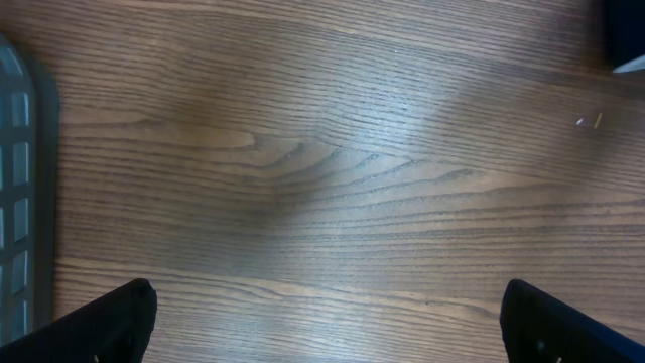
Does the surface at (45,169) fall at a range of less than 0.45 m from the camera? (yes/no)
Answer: Yes
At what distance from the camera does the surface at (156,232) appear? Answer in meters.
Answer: 0.269
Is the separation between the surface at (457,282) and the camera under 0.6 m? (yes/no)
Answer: Yes
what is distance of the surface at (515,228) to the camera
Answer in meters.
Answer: 0.294
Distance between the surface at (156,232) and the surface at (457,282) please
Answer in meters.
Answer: 0.267
